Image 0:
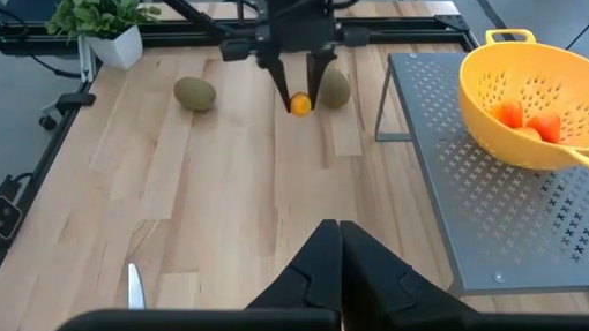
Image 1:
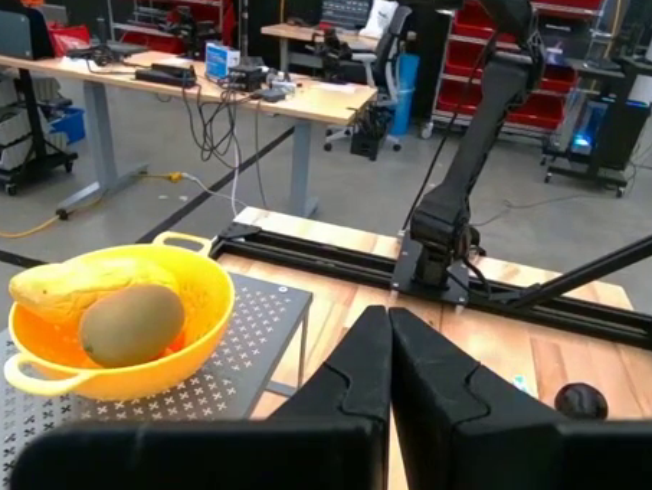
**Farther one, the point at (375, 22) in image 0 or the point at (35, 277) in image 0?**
The point at (375, 22) in image 0.

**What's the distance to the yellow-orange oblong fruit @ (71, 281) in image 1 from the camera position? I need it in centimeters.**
32.4 centimeters.

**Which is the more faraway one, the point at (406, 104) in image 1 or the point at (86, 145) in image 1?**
The point at (406, 104) in image 1.

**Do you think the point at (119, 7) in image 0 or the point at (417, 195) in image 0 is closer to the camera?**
The point at (417, 195) in image 0.

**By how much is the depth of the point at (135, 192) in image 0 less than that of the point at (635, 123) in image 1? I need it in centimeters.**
290.0 centimeters.

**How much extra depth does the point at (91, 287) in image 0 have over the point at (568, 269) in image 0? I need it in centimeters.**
15.2 centimeters.

